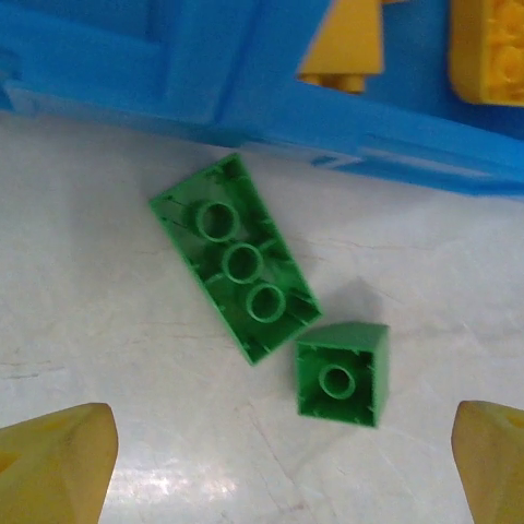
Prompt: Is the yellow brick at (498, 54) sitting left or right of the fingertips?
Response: right

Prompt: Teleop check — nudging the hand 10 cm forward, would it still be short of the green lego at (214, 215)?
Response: No

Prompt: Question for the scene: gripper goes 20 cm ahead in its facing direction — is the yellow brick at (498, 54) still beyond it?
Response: No

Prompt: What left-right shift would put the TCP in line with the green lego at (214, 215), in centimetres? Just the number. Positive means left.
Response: +2.2

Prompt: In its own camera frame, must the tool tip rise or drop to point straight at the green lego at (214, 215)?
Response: up

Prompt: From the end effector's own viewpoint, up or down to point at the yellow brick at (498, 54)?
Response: up

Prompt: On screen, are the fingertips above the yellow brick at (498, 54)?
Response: No

